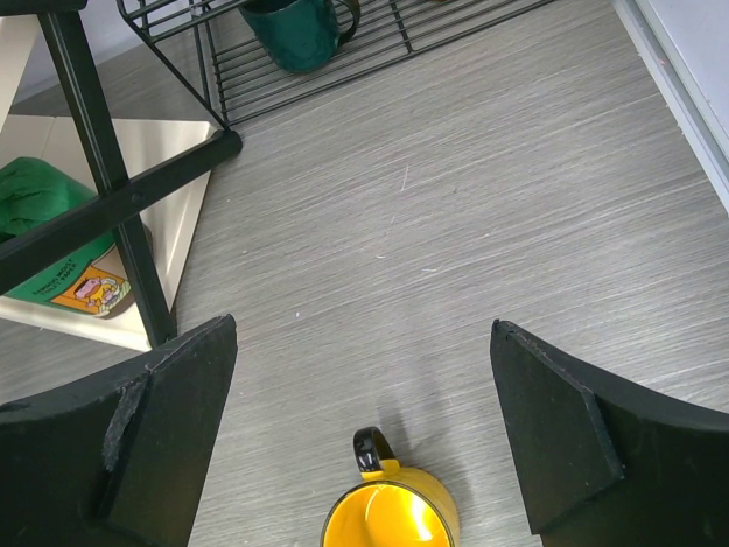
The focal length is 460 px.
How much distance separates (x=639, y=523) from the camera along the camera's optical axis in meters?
0.070

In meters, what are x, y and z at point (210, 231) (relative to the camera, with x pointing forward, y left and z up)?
(0.481, 0.162, 0.044)

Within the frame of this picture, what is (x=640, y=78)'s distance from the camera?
40.1 centimetres

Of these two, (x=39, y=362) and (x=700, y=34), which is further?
(x=39, y=362)

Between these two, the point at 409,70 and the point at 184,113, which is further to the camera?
the point at 184,113

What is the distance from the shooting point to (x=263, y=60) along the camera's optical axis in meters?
0.515

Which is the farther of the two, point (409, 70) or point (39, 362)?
point (39, 362)

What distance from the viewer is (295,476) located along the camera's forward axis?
1.305 feet

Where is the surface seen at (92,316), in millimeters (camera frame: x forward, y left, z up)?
(465, 278, -44)

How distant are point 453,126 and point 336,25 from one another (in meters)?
0.159

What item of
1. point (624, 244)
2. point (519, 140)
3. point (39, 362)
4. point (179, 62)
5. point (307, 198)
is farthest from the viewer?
point (179, 62)

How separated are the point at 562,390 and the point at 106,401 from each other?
87mm

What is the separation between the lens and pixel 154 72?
0.555 meters

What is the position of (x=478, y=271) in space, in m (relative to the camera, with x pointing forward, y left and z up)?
(0.399, -0.100, 0.002)

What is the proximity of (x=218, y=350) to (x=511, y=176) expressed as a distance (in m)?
0.345

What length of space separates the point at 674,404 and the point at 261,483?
39.2 cm

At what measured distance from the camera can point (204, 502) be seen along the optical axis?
41.4cm

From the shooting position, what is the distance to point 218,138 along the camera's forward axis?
0.463 m

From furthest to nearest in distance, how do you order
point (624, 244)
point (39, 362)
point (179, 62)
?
1. point (179, 62)
2. point (39, 362)
3. point (624, 244)

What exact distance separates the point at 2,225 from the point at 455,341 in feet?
1.247

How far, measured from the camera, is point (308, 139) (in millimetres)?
476

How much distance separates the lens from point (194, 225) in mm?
480

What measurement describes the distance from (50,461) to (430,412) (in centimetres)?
34.4
